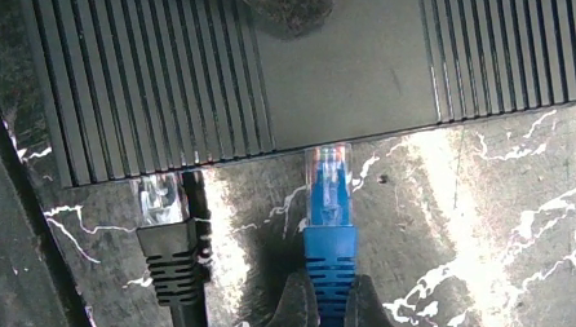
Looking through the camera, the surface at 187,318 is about 6.0 inches away.
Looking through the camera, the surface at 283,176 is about 6.2 inches away.
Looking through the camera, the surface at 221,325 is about 6.3 inches away.
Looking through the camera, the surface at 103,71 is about 5.4 inches away.
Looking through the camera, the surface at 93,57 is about 5.4 inches away.
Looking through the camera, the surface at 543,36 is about 5.2 inches away.
